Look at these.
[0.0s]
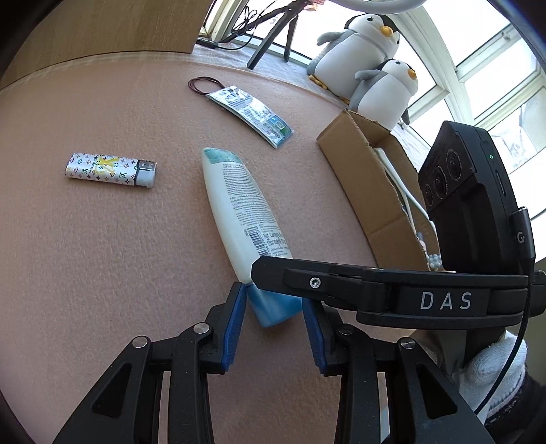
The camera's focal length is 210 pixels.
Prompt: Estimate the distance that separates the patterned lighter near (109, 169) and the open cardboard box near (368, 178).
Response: Best guess: 251 millimeters.

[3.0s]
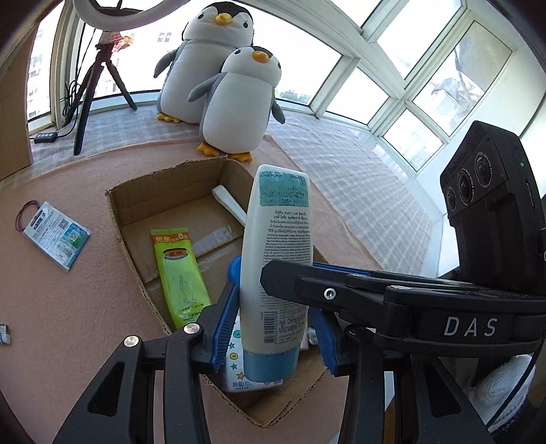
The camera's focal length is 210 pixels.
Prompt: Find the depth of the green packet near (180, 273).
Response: I'd estimate 192 millimeters.

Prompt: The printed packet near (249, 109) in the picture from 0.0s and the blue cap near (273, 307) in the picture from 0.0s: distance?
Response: Roughly 217 millimeters.

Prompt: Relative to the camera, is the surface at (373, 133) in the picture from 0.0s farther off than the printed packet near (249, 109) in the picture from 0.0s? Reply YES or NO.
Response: YES

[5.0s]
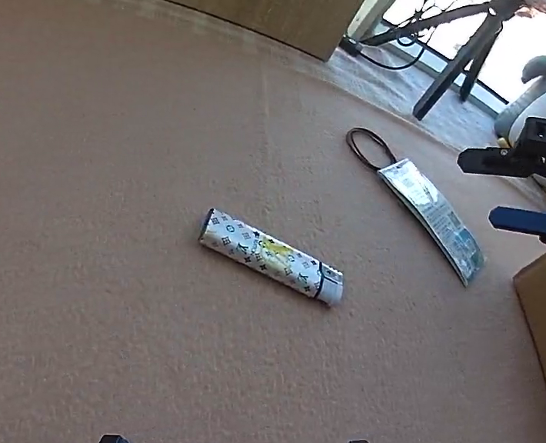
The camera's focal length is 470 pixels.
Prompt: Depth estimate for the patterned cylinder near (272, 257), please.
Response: Depth: 243 millimeters.

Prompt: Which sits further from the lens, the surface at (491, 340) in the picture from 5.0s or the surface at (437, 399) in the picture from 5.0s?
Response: The surface at (491, 340) in the picture from 5.0s.

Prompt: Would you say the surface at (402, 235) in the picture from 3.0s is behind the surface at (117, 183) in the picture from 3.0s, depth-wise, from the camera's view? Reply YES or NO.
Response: YES

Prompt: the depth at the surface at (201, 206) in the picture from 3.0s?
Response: I'd say 271 millimeters.

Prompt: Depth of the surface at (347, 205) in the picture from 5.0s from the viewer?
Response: Around 321 millimeters.

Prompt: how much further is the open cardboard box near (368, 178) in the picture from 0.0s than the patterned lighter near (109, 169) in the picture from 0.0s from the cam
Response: 101 millimeters behind.

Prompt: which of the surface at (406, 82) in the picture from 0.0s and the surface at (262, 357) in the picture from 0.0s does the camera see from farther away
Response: the surface at (406, 82) in the picture from 0.0s

